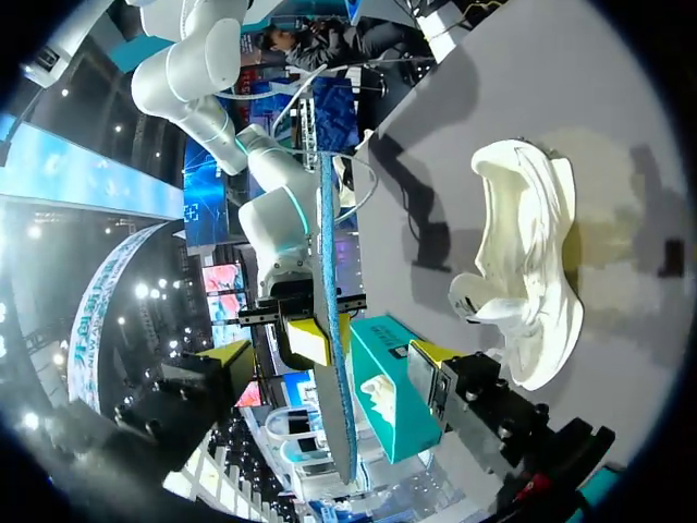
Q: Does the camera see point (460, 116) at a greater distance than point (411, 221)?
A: No
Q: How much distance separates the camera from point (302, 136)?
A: Around 2.25 m
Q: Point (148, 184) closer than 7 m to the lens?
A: Yes
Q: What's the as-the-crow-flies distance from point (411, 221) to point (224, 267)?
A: Around 6.86 m
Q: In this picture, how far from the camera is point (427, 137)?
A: Around 0.41 m
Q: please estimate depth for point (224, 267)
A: Around 6.34 m
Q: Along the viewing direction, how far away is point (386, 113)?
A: Around 2.00 m
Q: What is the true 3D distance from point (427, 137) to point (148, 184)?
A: Around 5.54 m
